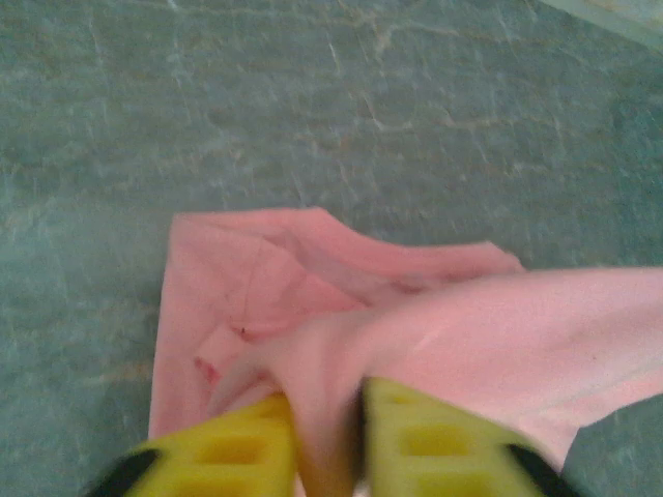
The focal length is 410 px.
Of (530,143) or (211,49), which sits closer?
(211,49)

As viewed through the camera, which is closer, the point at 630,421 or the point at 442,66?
the point at 442,66

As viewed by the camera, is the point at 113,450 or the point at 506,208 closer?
the point at 113,450

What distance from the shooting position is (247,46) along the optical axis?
0.25 metres

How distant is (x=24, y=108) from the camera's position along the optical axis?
0.663 feet

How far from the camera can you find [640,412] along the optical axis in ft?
1.10

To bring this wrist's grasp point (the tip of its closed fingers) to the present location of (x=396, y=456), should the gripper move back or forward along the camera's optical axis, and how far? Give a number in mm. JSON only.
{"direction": "back", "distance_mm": 32}

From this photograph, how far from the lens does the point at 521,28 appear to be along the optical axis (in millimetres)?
330

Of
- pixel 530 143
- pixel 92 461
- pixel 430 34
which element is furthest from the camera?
pixel 530 143

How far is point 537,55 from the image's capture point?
334 mm

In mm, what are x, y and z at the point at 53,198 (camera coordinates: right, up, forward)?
(-137, 26, 203)

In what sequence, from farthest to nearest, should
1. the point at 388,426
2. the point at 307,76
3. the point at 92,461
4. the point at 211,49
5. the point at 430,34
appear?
the point at 430,34
the point at 307,76
the point at 211,49
the point at 92,461
the point at 388,426

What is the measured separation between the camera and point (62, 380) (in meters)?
0.20

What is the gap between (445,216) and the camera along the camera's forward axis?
11.23 inches

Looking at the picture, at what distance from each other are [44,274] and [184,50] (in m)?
0.14

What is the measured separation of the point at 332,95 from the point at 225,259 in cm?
12.7

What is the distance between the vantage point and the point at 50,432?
0.19 m

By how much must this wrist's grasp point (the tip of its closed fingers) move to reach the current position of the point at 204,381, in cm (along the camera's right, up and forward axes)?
(-6.4, -3.3, 11.4)

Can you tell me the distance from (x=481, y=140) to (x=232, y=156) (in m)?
0.18

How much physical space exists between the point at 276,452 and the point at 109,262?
0.592ft

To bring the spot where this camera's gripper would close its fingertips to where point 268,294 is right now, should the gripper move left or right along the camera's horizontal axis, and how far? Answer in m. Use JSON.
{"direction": "left", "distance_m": 0.033}

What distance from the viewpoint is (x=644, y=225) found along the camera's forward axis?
36.1 cm

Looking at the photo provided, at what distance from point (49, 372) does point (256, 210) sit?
13.1 centimetres

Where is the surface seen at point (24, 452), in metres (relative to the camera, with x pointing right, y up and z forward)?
(-0.141, -0.095, 0.189)

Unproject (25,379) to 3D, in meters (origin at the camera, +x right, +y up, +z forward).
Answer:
(-0.143, -0.062, 0.192)

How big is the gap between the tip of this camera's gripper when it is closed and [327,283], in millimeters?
151

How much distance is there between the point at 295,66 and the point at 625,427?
37.5 cm
